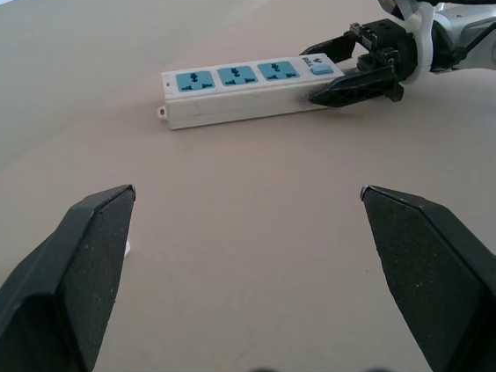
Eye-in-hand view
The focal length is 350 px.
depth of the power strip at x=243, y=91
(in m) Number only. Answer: 0.324
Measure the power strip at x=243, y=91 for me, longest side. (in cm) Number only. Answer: 16.1
